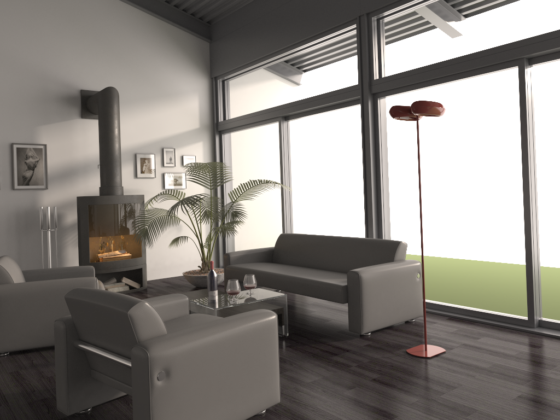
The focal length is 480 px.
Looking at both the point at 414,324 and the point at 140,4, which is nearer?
the point at 414,324

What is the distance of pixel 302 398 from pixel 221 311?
1.28 meters

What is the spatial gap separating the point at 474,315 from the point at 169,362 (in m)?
3.17

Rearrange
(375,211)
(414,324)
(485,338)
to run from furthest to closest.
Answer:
(375,211) > (414,324) > (485,338)

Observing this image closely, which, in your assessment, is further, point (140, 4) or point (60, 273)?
point (140, 4)

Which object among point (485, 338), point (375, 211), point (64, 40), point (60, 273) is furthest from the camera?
point (64, 40)

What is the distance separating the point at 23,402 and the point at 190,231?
15.2 feet

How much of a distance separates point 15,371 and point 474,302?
4.17m

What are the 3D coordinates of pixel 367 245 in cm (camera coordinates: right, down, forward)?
(85, 53, 467)

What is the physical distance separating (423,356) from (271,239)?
515 cm

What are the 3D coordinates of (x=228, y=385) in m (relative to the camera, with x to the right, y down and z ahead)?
(-0.25, 0.95, 2.37)

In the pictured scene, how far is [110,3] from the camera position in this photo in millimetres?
6783

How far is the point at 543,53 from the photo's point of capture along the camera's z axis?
384cm

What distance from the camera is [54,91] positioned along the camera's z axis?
20.7 ft

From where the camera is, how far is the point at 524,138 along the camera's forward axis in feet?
13.0

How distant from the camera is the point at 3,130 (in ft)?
19.4

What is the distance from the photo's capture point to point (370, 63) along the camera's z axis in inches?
204

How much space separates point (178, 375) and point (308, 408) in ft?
2.84

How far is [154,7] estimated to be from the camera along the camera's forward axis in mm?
7173

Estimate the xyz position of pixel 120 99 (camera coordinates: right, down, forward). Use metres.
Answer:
(-2.26, -1.29, 6.83)

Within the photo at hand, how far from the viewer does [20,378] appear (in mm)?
3250

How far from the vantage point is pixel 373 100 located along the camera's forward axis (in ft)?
17.1

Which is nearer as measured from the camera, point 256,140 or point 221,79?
point 221,79
